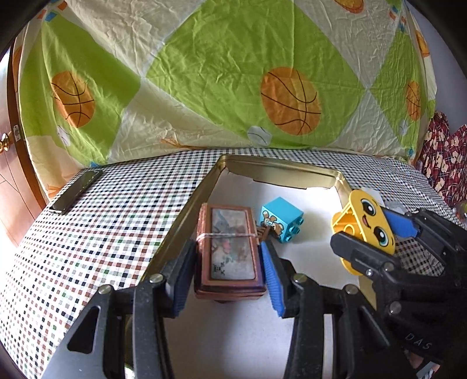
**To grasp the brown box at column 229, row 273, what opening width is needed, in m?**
0.038

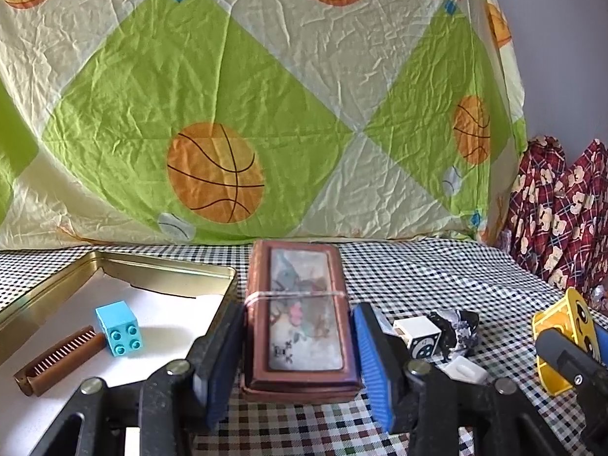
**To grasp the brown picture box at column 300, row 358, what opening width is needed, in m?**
0.038

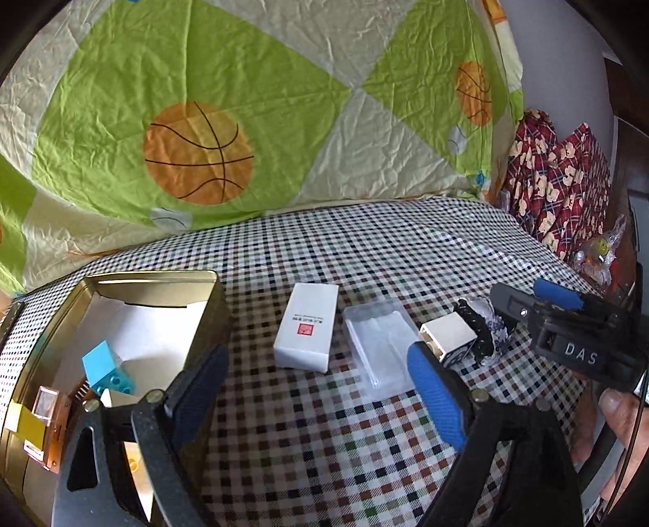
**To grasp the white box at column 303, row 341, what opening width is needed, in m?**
0.039

